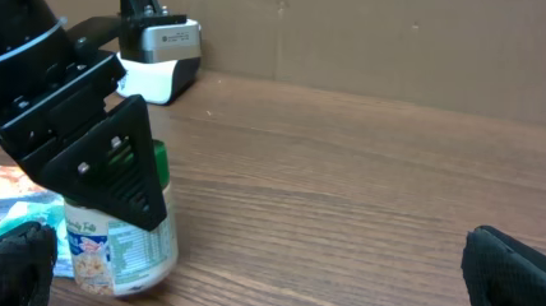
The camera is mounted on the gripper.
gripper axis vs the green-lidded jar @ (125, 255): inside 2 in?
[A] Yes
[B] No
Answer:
B
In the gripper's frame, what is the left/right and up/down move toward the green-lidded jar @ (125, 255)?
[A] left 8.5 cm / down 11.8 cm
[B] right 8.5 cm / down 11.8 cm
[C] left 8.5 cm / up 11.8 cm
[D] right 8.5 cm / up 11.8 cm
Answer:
A
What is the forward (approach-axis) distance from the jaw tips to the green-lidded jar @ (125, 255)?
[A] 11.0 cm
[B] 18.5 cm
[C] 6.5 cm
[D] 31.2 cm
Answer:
A
